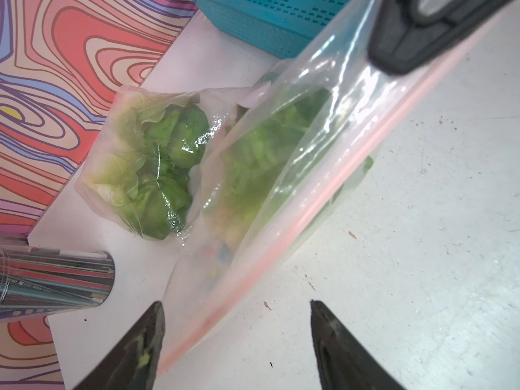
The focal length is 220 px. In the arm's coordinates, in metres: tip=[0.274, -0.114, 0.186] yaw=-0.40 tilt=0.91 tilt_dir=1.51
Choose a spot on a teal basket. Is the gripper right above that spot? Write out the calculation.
Teal basket: pixel (279, 26)
Where the gripper would land: (297, 294)
Gap right in the image ≈ 0.022 m (measured parallel to the ground, though from here the point appears left of the landing spot)
Gap up in the image ≈ 0.264 m
Image right, in the arm's axes = (cos(yaw), sin(yaw)) = (cos(-0.40), sin(-0.40)) = (0.921, -0.389)
Image up, in the arm's axes = (-sin(yaw), cos(yaw)) = (0.389, 0.921)
Move = gap right × image right + gap up × image up = 0.022 × (0.921, -0.389) + 0.264 × (0.389, 0.921) = (0.123, 0.235) m
New position = tip + move = (0.274, -0.114) + (0.123, 0.235) = (0.397, 0.121) m
Distance to move = √(0.123² + 0.235²) = 0.265 m
Lined up (within 0.02 m)? 0.265 ≥ 0.02, so no
